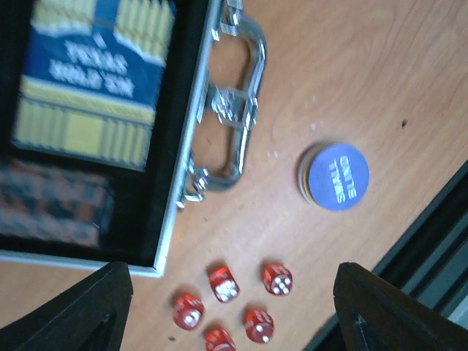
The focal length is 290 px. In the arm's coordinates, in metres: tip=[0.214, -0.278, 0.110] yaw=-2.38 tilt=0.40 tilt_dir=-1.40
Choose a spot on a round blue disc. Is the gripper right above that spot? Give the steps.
Round blue disc: pixel (338, 171)
Going straight down, the gripper lands at: (199, 213)
Error right in the picture ≈ 0.095 m
Error up in the picture ≈ 0.027 m
Picture right, in the arm's axes = (cos(yaw), sin(yaw)) = (cos(-2.38), sin(-2.38)) = (-0.724, -0.690)
Picture up, in the arm's axes = (-sin(yaw), cos(yaw)) = (0.690, -0.724)
Move = error right × picture right + error up × picture up = 0.095 × (-0.724, -0.690) + 0.027 × (0.690, -0.724) = (-0.050, -0.085) m
New position = tip + move = (0.214, -0.278) + (-0.050, -0.085) = (0.164, -0.363) m
Distance to move = √((-0.050)² + (-0.085)²) = 0.099 m
Lined up (within 0.02 m)? 0.099 ≥ 0.02, so no
